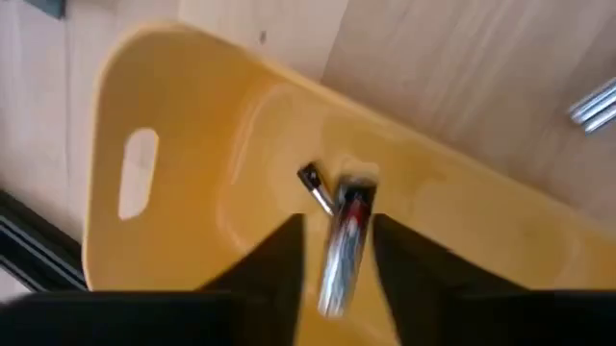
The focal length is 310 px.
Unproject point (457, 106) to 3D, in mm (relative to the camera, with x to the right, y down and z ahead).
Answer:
(65, -31, 136)

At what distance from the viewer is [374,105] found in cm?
14.9

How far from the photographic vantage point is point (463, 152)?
14.1 cm

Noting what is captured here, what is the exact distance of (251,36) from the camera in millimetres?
161

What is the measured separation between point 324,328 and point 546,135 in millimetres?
148

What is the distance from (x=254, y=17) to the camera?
0.16 metres

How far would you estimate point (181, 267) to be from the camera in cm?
17.2

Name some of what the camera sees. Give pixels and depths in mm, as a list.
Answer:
- silver battery (339,274): 113 mm

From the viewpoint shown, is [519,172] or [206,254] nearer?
[519,172]

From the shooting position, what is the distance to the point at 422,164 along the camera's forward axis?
147 millimetres

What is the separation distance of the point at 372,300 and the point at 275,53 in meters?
0.14

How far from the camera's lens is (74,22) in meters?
0.20

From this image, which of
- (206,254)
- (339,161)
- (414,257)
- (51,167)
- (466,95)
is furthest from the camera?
(51,167)

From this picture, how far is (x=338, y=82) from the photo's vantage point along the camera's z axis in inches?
5.99

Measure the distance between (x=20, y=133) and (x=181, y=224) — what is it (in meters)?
0.19

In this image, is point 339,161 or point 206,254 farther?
point 206,254

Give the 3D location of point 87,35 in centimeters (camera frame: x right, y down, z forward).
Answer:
(-14.4, -9.1, 19.9)

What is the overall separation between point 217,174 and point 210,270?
0.06 meters
